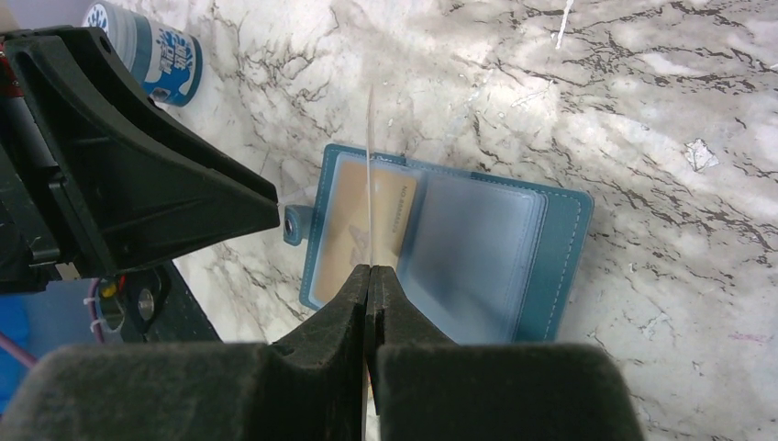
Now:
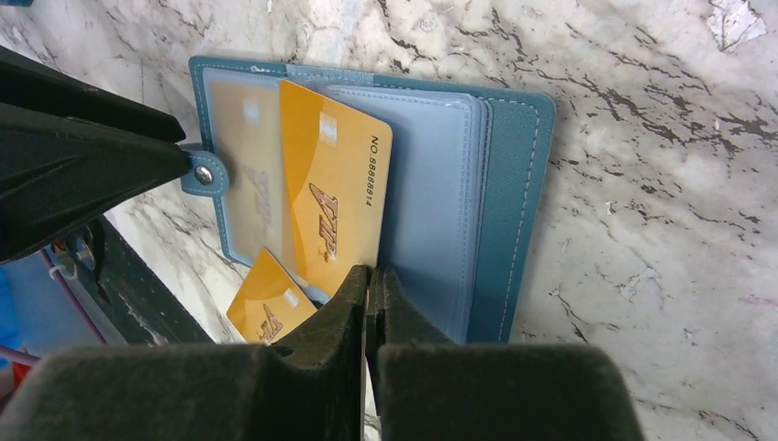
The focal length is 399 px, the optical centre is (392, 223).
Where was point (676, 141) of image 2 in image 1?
[673, 223]
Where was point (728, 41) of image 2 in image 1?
[698, 166]
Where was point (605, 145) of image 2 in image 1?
[627, 224]
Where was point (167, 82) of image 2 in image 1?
[285, 166]
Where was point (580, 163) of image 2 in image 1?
[610, 236]
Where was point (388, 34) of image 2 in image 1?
[478, 146]
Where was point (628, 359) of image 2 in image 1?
[652, 391]
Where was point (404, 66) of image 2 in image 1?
[487, 167]
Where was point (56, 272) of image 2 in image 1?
[97, 325]
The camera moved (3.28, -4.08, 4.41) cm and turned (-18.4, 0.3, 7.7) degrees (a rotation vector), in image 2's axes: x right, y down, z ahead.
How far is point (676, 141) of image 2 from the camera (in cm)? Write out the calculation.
Same point in image 1: (673, 223)
Lens distortion: small
With the camera's turn undone = (673, 223) rotated by (18.4, -0.3, -7.7) degrees = (678, 49)
Shift in y = 49 - 141 = -92 px
Pixels from centre = 49 - 223 = -174 px
Depth = (focal length * move down - pixels from centre * move ahead) / shift = (399 * (-4.08) - (-174) * 4.41) / (-92) = (-1627.92 - (-767.34)) / (-92) = -860.58 / (-92) = 9.4 cm
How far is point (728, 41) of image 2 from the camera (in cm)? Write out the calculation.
Same point in image 1: (698, 166)
Lens distortion: small
With the camera's turn undone = (698, 166) rotated by (18.4, -0.3, -7.7) degrees = (712, -23)
Shift in y = -23 - 41 = -64 px
Pixels from centre = -23 - 223 = -246 px
Depth = (focal length * move down - pixels from centre * move ahead) / shift = (399 * (-4.08) - (-246) * 4.41) / (-64) = (-1627.92 - (-1084.86)) / (-64) = -543.06 / (-64) = 8.5 cm
